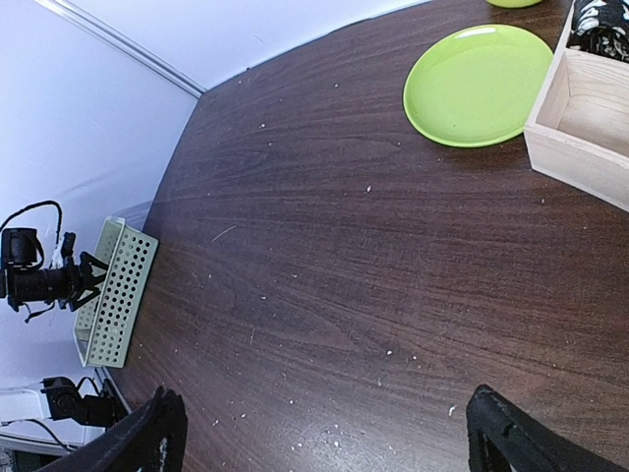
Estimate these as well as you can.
1. From which side should air be blown at the green plate near (473, 88) to move it toward the photo's middle, right or left?
right
2. If the image were rotated by two quarter turns, would the green plate near (473, 88) sit on the right or left?
left
3. Which direction, left or right, would you tug the wooden box near (577, 125) to get it nearer the middle of the image?
left
